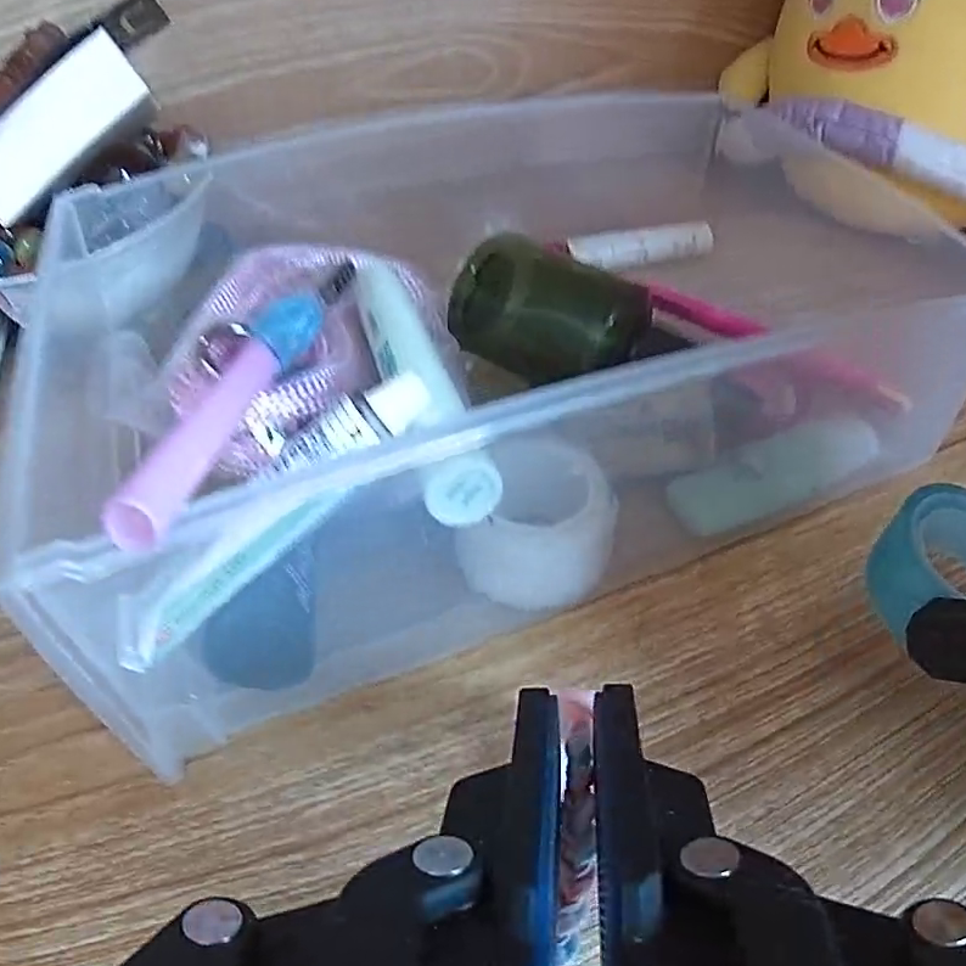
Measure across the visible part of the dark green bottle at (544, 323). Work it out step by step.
Real size ≈ 3.8 cm
Edge pixels: (522, 378), (571, 259)
Size in the image = √((571 - 522)² + (378 - 259)²) = 129 px
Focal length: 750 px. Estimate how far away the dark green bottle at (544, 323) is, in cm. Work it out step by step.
Depth = focal length · real size / size in the image = 750 · 3.8 / 129 = 22.1 cm
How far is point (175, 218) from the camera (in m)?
0.203
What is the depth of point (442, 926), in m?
0.072
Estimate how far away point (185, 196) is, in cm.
19.9
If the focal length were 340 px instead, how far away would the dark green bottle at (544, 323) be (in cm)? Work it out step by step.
Depth = focal length · real size / size in the image = 340 · 3.8 / 129 = 10.0 cm
